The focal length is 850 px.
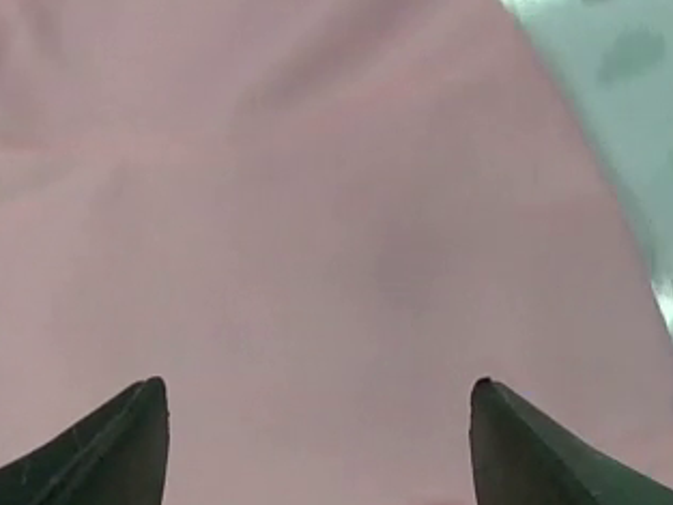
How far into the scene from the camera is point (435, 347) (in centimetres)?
27.6

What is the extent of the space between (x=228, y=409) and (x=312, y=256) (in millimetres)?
63

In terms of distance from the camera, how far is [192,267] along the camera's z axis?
285 mm

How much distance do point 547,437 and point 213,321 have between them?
18.9 cm

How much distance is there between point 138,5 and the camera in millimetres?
270

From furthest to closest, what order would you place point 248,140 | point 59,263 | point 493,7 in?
point 59,263 > point 248,140 > point 493,7

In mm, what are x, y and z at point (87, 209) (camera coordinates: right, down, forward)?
(-85, -14, 287)

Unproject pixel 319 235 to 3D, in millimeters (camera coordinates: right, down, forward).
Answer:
(-6, -5, 275)

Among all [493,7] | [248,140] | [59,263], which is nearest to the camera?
[493,7]

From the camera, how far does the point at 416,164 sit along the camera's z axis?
26.5cm

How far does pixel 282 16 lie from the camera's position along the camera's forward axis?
263 millimetres

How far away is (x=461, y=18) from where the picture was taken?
0.254 m

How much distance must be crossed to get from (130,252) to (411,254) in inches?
3.76

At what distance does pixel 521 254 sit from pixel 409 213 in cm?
3.7

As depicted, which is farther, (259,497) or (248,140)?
(259,497)

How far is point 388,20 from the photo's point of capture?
258mm

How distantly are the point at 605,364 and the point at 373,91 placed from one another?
0.370 ft

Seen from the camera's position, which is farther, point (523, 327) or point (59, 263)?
point (59, 263)

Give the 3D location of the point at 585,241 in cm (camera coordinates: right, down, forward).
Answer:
(7.6, -0.3, 26.1)

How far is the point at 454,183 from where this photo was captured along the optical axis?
26.4 centimetres

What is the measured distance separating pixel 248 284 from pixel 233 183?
3.4 cm

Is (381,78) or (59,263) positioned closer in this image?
(381,78)

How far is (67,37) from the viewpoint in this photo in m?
0.276
